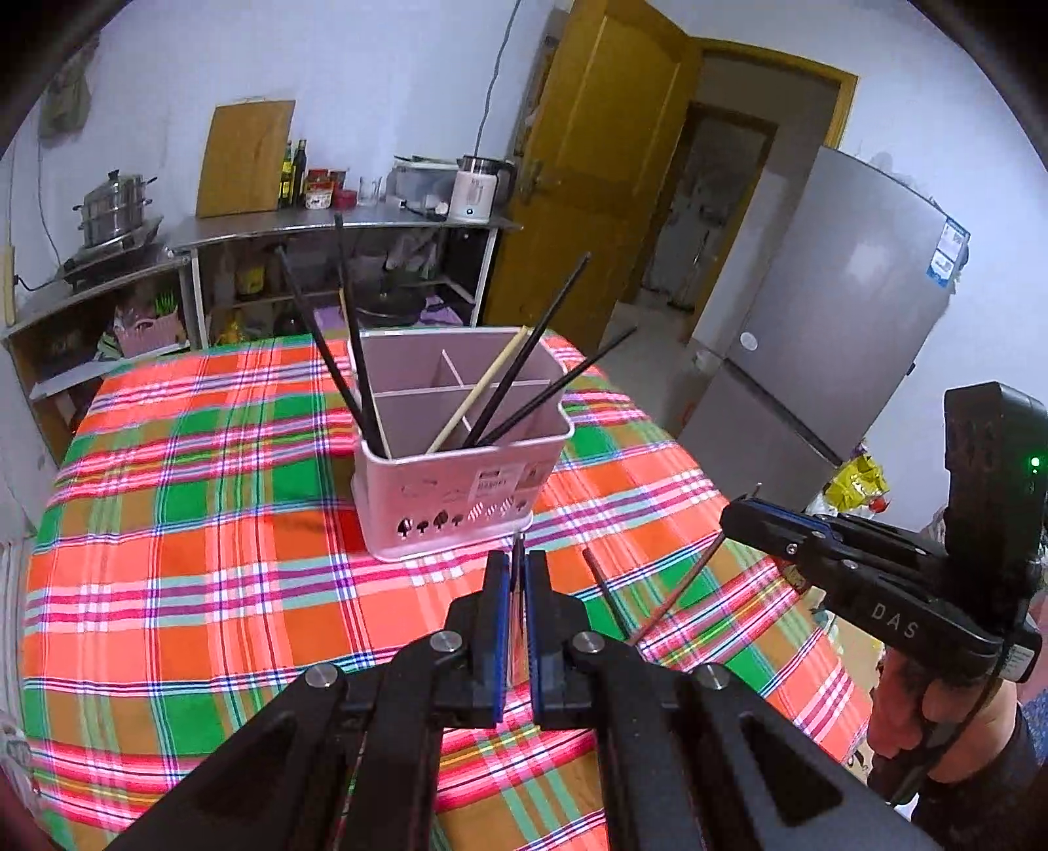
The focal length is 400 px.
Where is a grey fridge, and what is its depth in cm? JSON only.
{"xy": [849, 300], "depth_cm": 71.2}
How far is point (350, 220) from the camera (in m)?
0.987
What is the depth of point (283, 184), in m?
1.007
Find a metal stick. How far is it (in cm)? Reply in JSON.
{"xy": [529, 349], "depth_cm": 23.5}
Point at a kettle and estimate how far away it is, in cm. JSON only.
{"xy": [485, 184], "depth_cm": 110.4}
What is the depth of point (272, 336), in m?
1.359
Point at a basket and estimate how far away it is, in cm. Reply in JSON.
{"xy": [420, 503], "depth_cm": 26.5}
